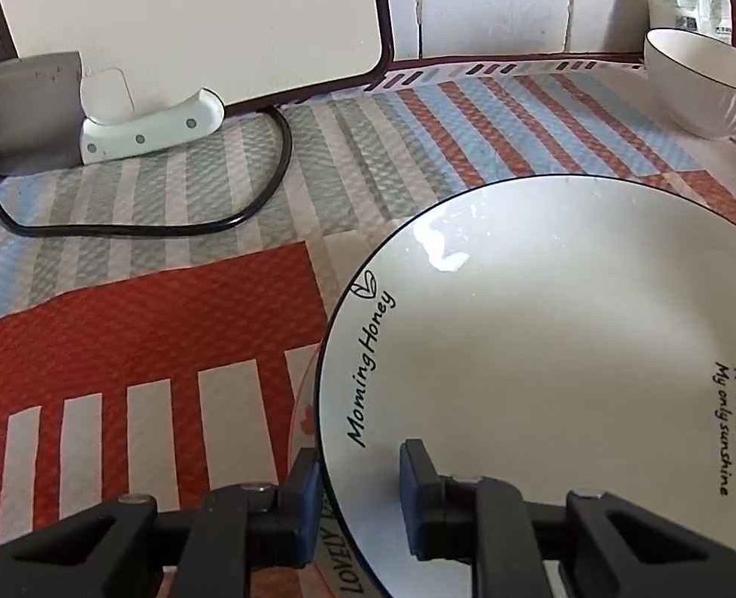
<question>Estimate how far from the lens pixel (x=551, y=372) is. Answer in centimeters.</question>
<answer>about 19.7cm</answer>
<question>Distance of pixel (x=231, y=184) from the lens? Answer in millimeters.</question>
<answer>about 337mm</answer>
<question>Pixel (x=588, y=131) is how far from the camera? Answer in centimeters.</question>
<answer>about 36.9cm</answer>
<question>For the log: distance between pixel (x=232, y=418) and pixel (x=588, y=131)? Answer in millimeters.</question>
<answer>about 310mm</answer>
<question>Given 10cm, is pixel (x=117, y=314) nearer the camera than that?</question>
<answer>no</answer>
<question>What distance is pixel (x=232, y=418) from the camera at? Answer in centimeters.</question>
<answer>about 22.5cm</answer>
